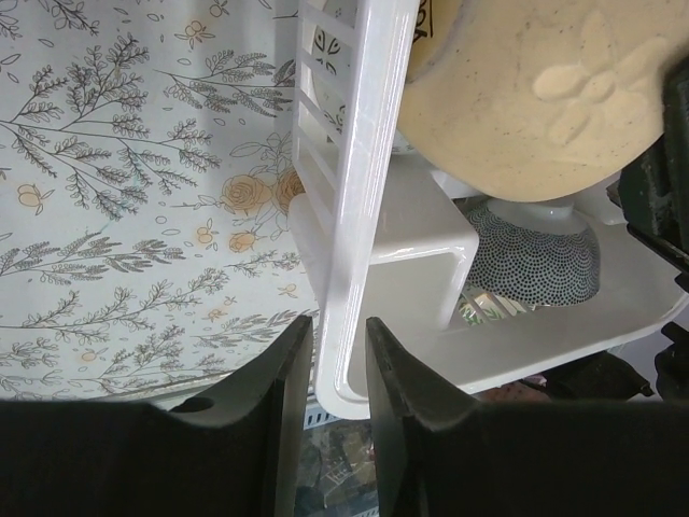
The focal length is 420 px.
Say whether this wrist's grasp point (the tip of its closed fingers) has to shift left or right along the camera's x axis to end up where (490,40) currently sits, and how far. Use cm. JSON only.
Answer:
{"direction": "right", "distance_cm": 3.9}

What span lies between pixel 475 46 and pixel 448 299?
18.4cm

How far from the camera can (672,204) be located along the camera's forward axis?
148 millimetres

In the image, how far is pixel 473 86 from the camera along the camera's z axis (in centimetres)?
10.9

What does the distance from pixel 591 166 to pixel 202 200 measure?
0.23 metres

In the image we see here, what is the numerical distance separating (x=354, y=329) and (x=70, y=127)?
0.611ft

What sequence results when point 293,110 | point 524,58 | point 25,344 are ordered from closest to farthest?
point 524,58 < point 293,110 < point 25,344

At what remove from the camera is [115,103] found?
0.22 m

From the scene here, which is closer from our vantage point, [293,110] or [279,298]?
[293,110]

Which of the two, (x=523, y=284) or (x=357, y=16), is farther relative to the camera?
(x=523, y=284)

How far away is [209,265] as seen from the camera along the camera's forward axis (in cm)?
30.8

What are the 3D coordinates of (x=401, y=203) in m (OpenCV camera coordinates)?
(0.032, -0.037, 0.249)

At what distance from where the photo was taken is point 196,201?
0.27 meters

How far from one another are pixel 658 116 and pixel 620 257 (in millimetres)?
270

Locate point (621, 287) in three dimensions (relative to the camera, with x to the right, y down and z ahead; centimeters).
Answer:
(22.8, 1.8, 34.5)

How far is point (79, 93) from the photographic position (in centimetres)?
21.4

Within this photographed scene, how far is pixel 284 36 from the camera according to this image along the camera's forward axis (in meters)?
0.24

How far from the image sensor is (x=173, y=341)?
1.108 ft

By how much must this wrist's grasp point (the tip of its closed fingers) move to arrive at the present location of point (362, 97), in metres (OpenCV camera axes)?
(0.008, -0.066, -0.032)

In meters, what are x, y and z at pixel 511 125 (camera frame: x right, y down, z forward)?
(0.044, -0.038, 0.112)

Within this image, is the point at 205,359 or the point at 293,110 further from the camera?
the point at 205,359

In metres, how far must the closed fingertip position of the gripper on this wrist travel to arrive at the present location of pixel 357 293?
0.02

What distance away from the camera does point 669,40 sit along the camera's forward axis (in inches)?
4.14

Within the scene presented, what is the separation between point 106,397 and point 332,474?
36.7 cm

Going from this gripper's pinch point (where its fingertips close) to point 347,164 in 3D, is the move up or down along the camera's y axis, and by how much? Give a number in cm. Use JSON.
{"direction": "up", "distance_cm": 5.0}

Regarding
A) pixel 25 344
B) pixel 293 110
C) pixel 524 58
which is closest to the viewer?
pixel 524 58

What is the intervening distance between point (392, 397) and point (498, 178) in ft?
0.28
